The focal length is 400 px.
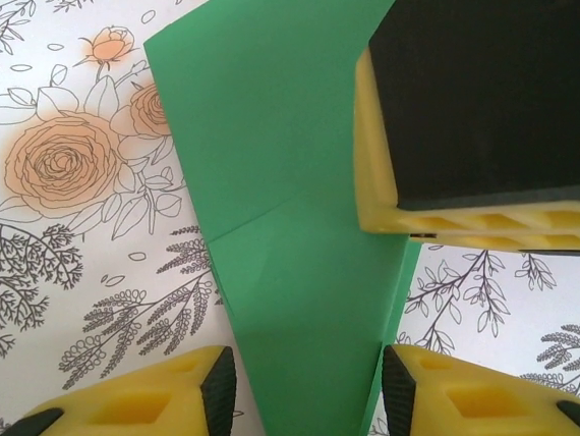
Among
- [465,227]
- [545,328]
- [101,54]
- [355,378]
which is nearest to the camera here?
[465,227]

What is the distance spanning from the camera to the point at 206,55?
14.4cm

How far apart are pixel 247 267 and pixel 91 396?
64mm

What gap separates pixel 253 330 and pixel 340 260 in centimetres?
3.4

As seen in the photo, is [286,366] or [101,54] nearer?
[286,366]

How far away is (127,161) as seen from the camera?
0.479 feet

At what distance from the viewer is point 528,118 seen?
46mm

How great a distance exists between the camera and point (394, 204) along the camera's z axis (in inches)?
2.42

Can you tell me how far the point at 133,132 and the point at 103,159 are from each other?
0.01 meters

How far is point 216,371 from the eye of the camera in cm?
7.8

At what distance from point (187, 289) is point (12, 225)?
0.06m

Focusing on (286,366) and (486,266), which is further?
(486,266)

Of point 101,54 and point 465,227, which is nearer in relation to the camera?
point 465,227

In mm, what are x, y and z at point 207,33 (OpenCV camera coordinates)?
(-30, -68, 146)

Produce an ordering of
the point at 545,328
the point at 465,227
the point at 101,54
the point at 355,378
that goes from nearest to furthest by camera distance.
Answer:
the point at 465,227
the point at 355,378
the point at 545,328
the point at 101,54

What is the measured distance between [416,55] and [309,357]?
86mm

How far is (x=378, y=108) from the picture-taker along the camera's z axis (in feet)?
0.23

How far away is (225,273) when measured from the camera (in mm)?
129

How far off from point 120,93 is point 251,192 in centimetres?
7.3

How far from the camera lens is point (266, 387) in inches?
4.61

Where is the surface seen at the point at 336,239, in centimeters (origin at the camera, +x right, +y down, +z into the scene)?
(1.4, 0.7, 11.8)

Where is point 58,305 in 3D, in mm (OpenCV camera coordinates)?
(-72, 27, 125)

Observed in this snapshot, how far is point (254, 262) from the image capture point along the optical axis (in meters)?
0.13
